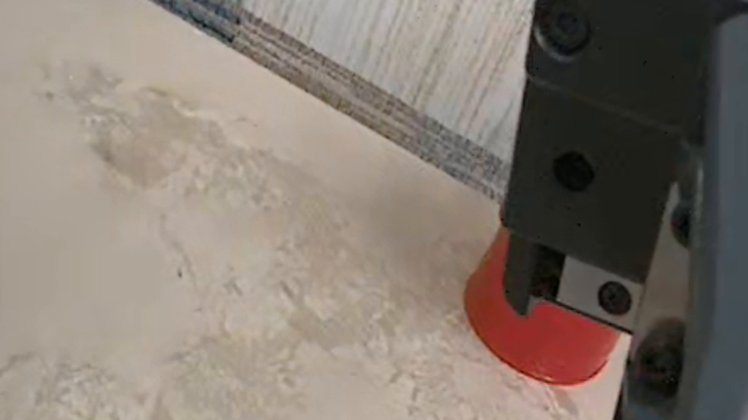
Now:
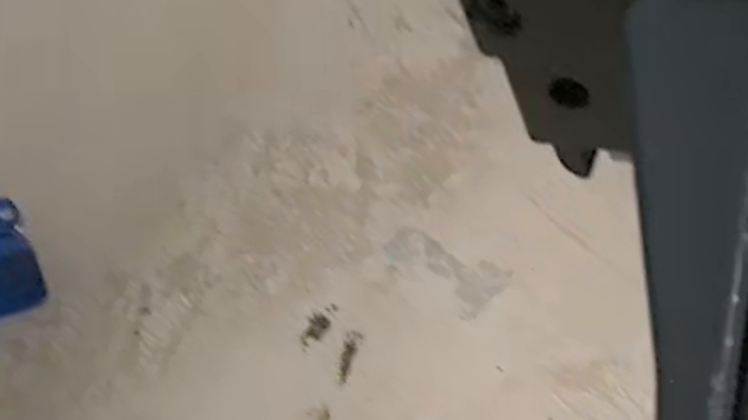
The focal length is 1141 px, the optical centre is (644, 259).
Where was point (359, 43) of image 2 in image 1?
[183, 295]
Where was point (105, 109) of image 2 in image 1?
out of view
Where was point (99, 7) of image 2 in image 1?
out of view
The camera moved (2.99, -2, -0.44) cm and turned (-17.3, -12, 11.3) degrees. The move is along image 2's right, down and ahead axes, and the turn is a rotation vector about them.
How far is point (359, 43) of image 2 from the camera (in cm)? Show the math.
Same point in image 1: (183, 295)
Lens distortion: small, but non-square pixels can throw off triangulation
Estimated depth: about 57.6 cm
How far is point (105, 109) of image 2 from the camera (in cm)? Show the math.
Same point in image 1: out of view, so can't triangulate
Estimated depth: about 52.2 cm
